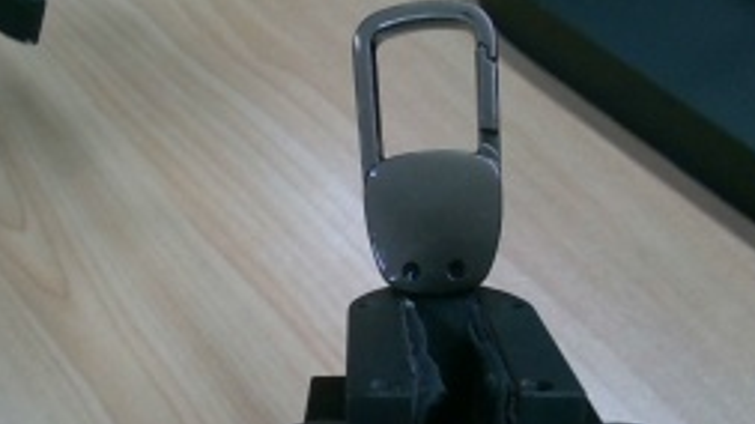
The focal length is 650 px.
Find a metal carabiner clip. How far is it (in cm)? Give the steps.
Position in the image: (431, 189)
Edge pixels: (423, 4), (432, 294)
Apparent span = √((432 - 423)² + (294 - 4)²) = 290 px
Real span ≈ 3.6 cm
Depth = focal length · real span / apparent span = 650 · 3.6 / 290 = 8.1 cm
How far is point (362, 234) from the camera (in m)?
0.242
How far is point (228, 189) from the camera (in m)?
0.255
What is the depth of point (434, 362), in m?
0.084
